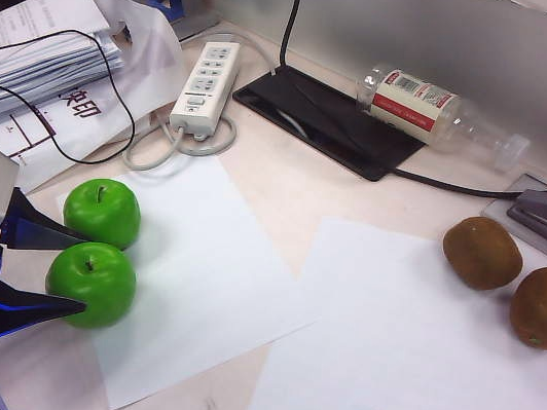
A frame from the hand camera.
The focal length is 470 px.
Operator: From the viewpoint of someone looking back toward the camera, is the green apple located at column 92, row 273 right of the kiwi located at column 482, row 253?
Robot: Yes.
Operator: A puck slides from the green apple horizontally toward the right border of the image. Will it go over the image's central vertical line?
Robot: Yes.
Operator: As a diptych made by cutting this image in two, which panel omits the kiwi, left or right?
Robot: Left.
